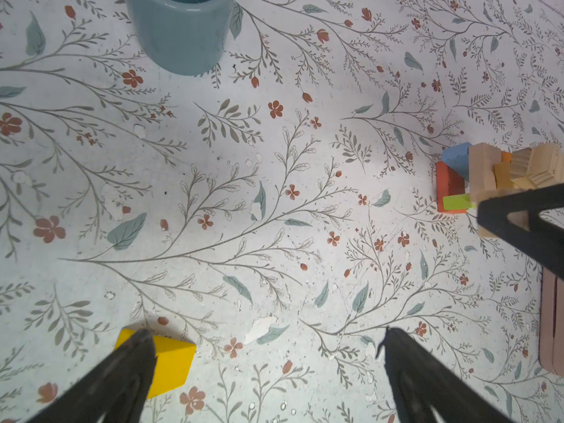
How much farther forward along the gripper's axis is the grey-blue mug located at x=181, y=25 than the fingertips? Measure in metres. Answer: 0.129 metres.
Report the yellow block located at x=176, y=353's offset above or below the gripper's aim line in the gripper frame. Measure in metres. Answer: Down 0.085 metres.
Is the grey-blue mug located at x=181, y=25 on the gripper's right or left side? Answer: Left.
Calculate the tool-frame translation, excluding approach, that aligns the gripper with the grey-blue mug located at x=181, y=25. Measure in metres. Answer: Left 0.057 metres, up 0.114 metres.
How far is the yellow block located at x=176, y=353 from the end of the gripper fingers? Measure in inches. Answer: 4.8 inches.
